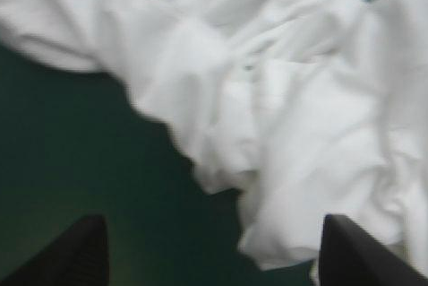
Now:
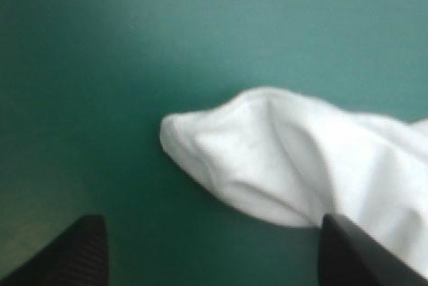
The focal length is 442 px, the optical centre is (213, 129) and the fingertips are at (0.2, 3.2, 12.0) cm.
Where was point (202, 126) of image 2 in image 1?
out of view
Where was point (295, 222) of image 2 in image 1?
[85, 66]
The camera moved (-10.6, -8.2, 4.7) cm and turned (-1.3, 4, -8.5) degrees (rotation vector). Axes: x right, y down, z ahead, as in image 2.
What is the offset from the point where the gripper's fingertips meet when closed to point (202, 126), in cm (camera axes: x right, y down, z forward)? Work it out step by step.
Match in image 1: out of view, so can't triangulate
Depth ≈ 15.9 cm
Right of the camera = (x − centre x) × depth ÷ focal length = (202 − 213) × 15.9 ÷ 442 = -0.4 cm
Down from the camera = (y − centre y) × depth ÷ focal length = (126 − 129) × 15.9 ÷ 442 = -0.1 cm
Offset = (right, down, depth) − fingertips = (-0.4, -0.1, 15.9) − (0.2, 3.2, 12.0) = (-0.6, -3.3, 3.9) cm
Between the fingers? no
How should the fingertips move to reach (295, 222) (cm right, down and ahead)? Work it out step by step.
Match in image 1: (85, 66)
Lens distortion: small
With the camera's turn undone = (85, 66) rotated by (1.3, -4, 8.5) degrees = (62, 33)
Shift in x = 62 − 295 = -233 px
Pixels from centre = 62 − 213 = -151 px
Depth = (focal length × move right − pixels from centre × move ahead) ÷ shift = (442 × (-10.6) − (-151) × 4.7) ÷ (-233) = (-4685.2 − (-709.7)) ÷ (-233) = -3975.5 ÷ (-233) = 17.1 cm
Right of the camera = (x − centre x) × depth ÷ focal length = (295 − 213) × 17.1 ÷ 442 = 3.2 cm
Down from the camera = (y − centre y) × depth ÷ focal length = (222 − 129) × 17.1 ÷ 442 = 3.6 cm
Offset = (right, down, depth) − fingertips = (3.2, 3.6, 17.1) − (0.2, 3.2, 12.0) = (3.0, 0.4, 5.1) cm
Between the fingers? no
